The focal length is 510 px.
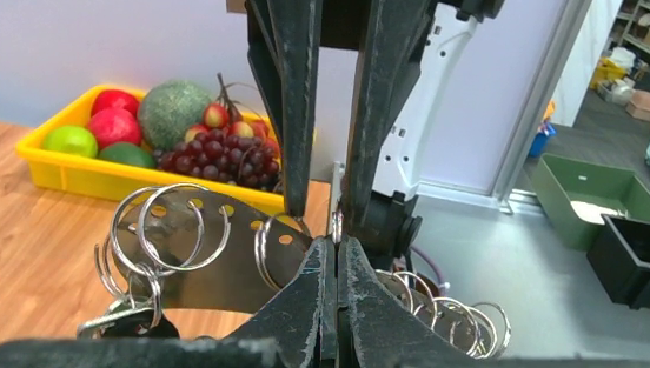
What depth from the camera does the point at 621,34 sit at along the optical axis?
5778 mm

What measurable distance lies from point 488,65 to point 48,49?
0.703 m

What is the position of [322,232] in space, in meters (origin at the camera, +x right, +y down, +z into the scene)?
(-0.004, 0.068, 0.715)

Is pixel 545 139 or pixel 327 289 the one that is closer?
pixel 327 289

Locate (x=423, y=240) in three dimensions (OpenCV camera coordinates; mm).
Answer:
(144, 83, 742)

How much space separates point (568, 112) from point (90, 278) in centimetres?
407.5

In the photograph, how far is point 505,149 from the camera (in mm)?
857

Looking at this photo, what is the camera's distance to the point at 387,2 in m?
0.138

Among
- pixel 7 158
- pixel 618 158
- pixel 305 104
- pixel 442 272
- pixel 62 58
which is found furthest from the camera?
pixel 618 158

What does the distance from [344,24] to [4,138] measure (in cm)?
76.8

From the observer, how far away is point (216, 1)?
0.783 meters

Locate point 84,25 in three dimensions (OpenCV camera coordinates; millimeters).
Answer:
(-379, -251, 811)

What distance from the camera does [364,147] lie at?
0.145 meters

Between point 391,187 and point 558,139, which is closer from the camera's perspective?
point 391,187

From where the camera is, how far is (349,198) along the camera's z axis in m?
0.149

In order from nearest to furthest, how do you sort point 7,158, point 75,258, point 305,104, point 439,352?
1. point 439,352
2. point 305,104
3. point 75,258
4. point 7,158

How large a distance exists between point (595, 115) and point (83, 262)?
15.055 ft

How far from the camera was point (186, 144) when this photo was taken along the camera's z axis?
682mm

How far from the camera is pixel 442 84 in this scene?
503 millimetres

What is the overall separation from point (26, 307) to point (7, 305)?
0.059 feet

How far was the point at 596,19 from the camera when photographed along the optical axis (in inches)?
141.91

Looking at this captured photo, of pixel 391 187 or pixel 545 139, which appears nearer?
pixel 391 187

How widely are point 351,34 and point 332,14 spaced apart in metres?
0.011
